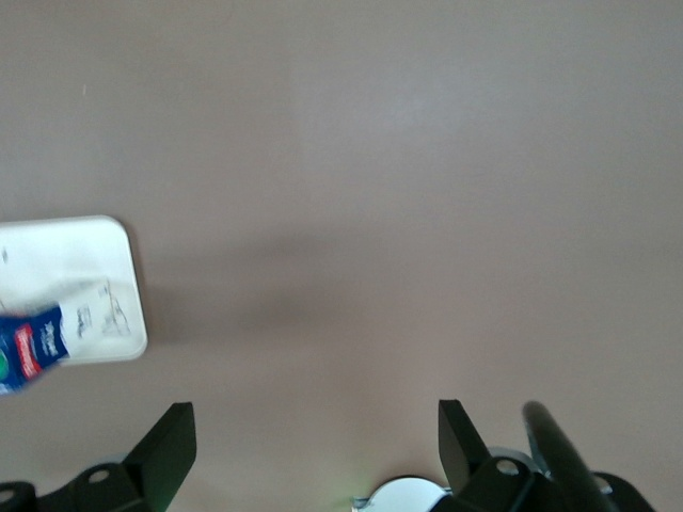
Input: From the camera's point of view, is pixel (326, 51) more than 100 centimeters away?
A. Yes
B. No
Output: B. No
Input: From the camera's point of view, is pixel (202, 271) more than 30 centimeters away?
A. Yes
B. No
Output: A. Yes
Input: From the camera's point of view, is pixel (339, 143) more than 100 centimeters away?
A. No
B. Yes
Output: A. No
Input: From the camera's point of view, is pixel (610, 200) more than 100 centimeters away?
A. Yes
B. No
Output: B. No
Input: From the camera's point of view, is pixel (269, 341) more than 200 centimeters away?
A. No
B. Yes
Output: A. No
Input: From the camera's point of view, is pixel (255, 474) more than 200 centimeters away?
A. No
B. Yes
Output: A. No
